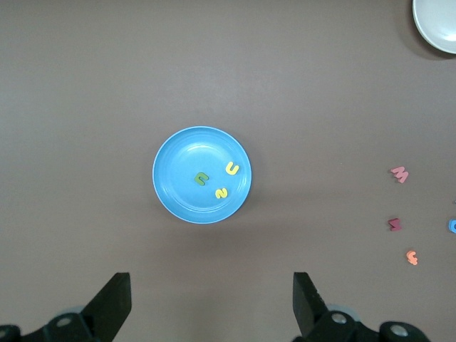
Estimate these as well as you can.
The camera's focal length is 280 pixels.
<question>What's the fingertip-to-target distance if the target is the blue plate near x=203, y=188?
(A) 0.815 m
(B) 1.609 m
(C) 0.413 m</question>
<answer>(C)</answer>
